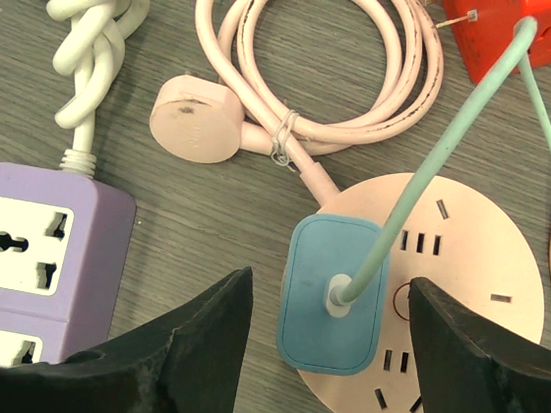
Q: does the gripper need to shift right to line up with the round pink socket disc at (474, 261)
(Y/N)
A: Y
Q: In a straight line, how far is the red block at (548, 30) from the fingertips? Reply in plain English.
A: The gap is 13.0 centimeters.
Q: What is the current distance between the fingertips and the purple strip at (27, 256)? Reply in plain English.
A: The fingertips are 11.7 centimeters from the purple strip at (27, 256).
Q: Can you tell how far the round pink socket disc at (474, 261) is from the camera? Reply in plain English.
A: I'd say 16.3 centimeters.
